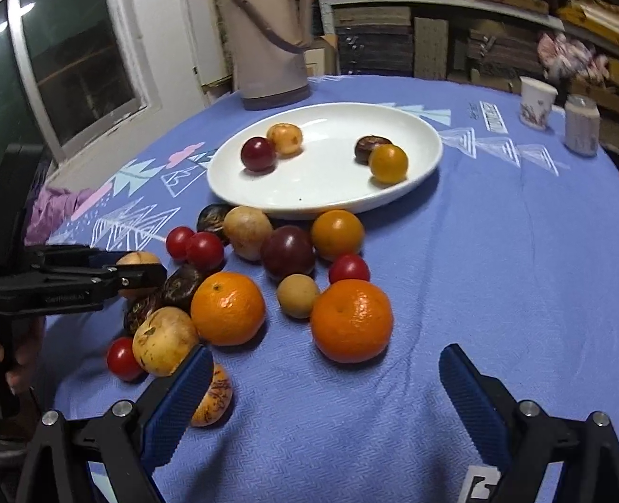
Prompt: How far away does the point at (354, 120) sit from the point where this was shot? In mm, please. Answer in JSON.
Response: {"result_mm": 375}

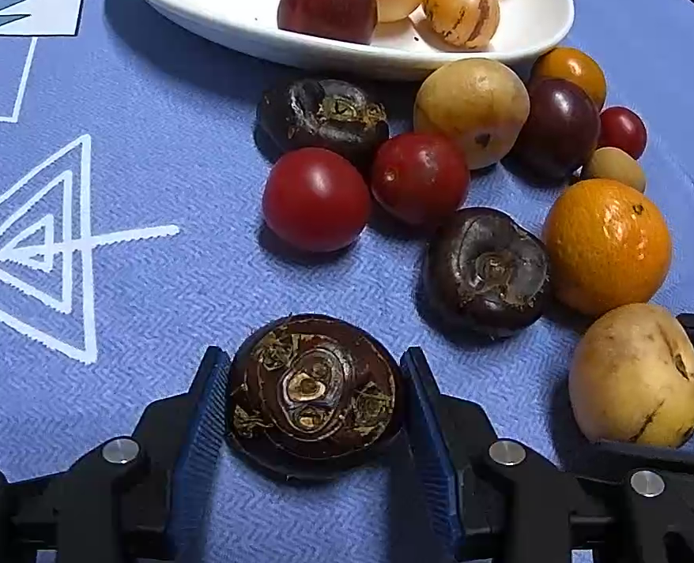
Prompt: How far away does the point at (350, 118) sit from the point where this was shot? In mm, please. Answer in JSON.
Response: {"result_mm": 155}

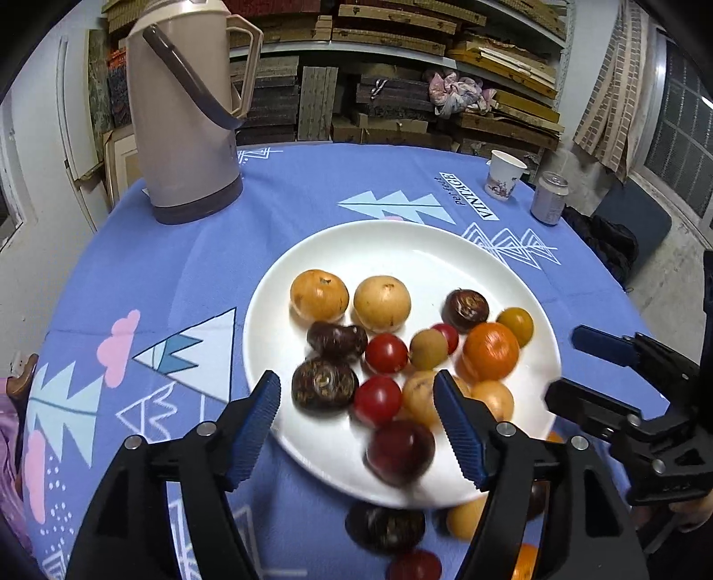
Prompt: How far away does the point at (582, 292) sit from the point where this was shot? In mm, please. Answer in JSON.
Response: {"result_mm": 299}

